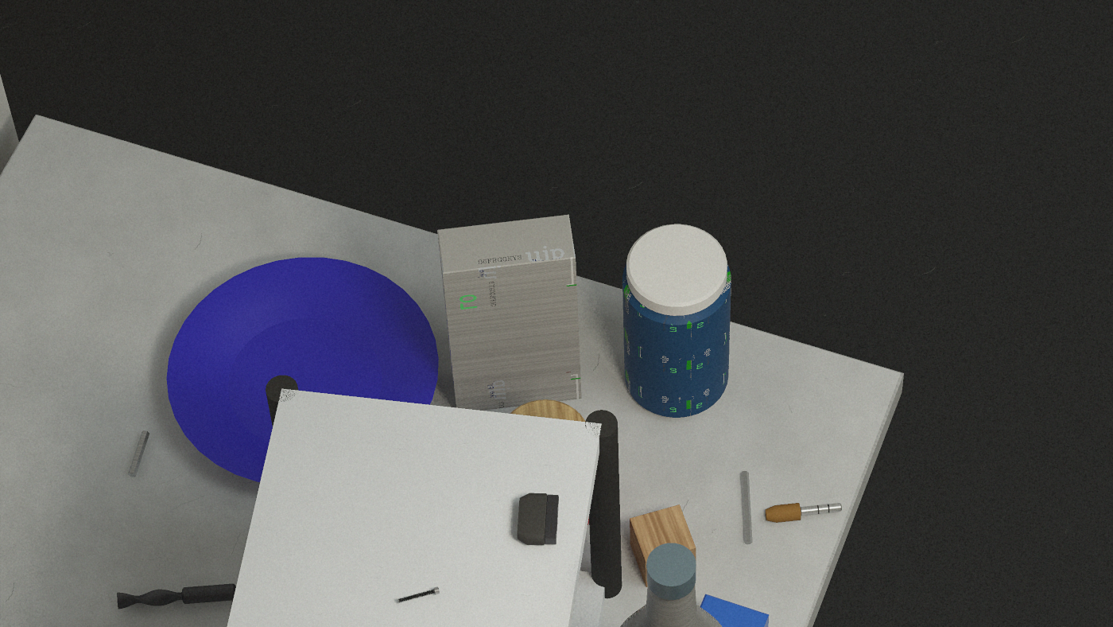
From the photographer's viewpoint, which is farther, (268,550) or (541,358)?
(541,358)

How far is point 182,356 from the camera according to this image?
7.847ft

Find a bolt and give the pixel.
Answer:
(426, 593)

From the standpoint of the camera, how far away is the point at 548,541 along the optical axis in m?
2.062

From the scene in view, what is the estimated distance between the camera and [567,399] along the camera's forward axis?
2.382 metres

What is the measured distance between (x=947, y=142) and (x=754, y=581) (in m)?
1.133

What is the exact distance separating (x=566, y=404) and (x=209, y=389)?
0.941 ft

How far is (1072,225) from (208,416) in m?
1.200

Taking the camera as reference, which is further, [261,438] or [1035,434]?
[1035,434]

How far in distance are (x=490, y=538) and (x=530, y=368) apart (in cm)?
29.0

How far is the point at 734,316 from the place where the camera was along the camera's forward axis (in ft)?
10.579

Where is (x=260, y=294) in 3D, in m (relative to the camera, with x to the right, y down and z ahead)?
(-0.221, -0.015, 2.427)

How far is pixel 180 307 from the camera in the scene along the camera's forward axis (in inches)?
96.05

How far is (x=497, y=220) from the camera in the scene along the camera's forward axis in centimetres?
329.8

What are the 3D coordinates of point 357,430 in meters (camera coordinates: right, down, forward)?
(-0.130, 0.077, 2.120)

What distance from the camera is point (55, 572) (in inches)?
91.16

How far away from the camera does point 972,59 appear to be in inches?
133.67

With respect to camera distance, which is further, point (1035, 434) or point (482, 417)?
point (1035, 434)

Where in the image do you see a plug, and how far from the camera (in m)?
(538, 519), 2.066 m
